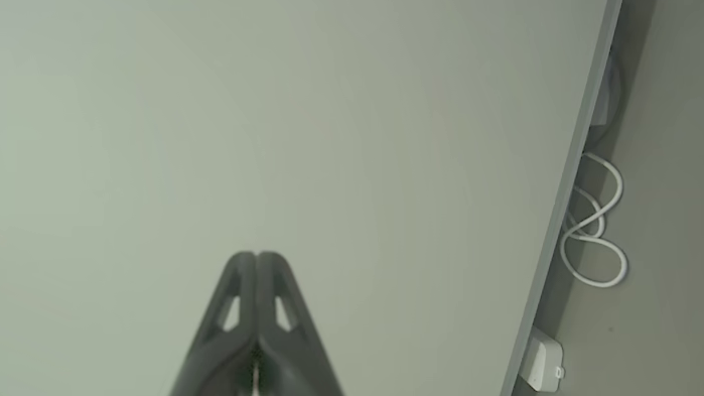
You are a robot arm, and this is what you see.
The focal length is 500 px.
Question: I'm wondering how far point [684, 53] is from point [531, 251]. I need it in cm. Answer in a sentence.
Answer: The distance separating point [531, 251] and point [684, 53] is roughly 33.2cm.

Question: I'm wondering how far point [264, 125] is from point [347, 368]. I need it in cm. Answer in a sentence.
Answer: The distance separating point [347, 368] and point [264, 125] is roughly 46.9cm.

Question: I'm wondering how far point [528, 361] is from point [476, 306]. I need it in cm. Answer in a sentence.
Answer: The distance separating point [476, 306] and point [528, 361] is roughly 18.1cm.

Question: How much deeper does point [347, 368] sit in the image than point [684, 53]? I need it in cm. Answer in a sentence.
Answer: Behind point [684, 53], at a greater camera distance, sits point [347, 368], by 18.9cm.

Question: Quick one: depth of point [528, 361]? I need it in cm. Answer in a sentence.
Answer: The distance between the camera and point [528, 361] comes out to 95.7cm.

